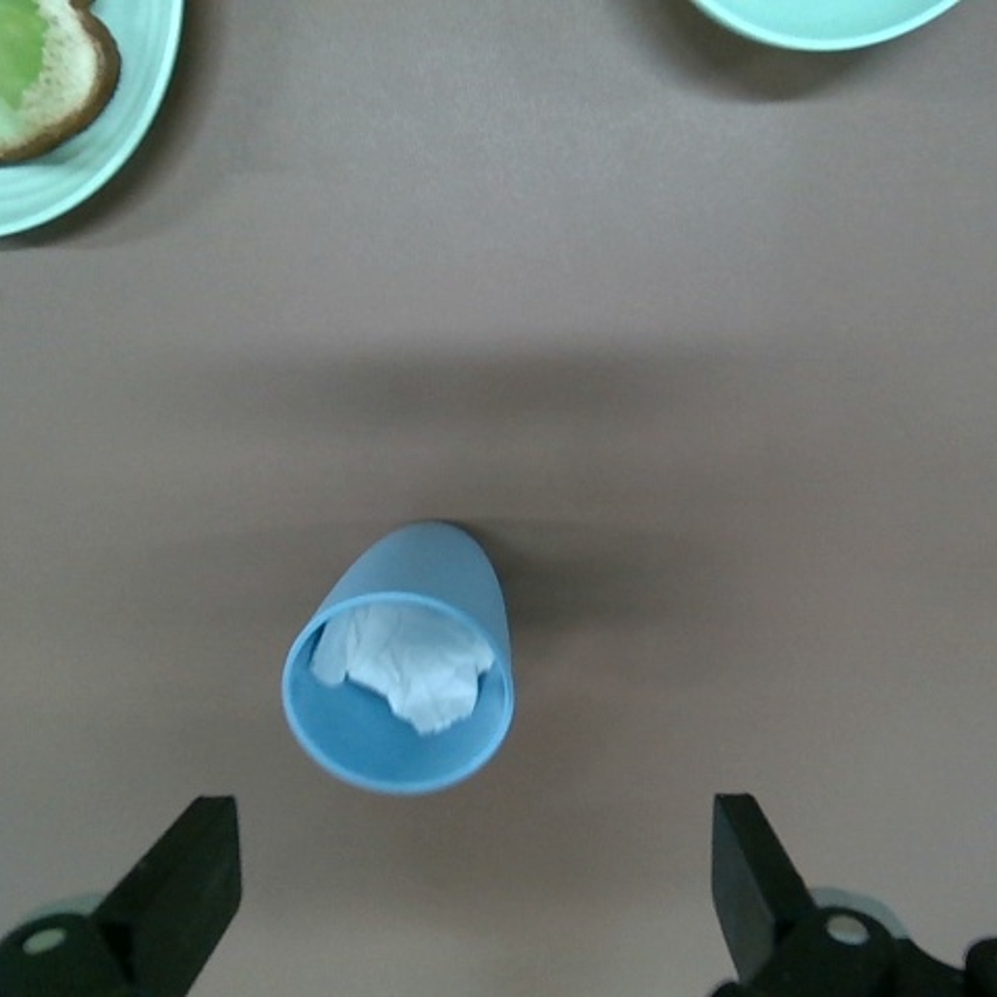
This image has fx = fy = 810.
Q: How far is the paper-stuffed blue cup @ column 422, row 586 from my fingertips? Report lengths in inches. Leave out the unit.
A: 4.7
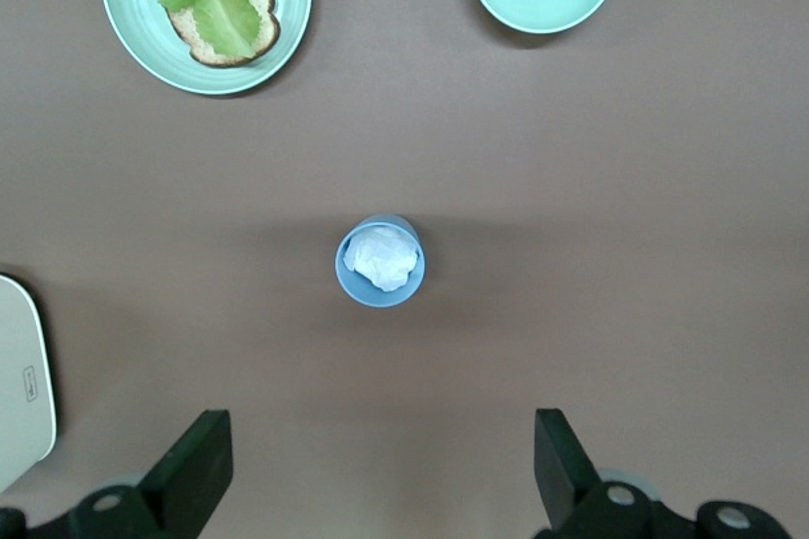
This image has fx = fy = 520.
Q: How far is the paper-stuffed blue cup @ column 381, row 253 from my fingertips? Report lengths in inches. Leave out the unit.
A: 13.0
